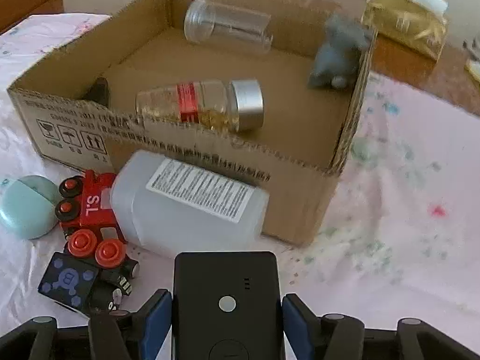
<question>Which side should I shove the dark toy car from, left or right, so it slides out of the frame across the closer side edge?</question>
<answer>Right.</answer>
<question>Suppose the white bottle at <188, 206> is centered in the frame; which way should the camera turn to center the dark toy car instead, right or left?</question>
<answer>Left.</answer>
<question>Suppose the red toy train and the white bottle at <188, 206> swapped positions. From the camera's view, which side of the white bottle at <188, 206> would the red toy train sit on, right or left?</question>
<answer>Right.</answer>
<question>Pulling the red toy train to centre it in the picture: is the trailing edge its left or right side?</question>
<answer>Left.</answer>
